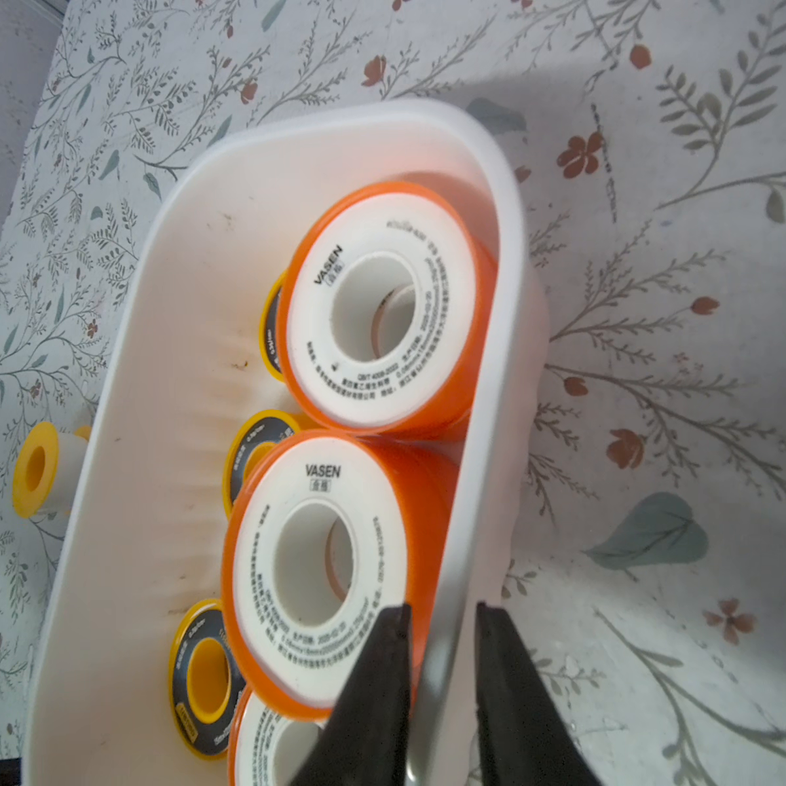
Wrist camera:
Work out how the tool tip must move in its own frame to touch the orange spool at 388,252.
1.7 cm left, 6.2 cm up and 7.2 cm forward
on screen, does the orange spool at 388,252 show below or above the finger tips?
above
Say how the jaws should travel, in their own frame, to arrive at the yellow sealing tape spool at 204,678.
10.0 cm left, 9.8 cm down and 5.0 cm forward
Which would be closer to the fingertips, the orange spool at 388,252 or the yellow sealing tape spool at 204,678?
orange spool
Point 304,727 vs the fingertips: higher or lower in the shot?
lower
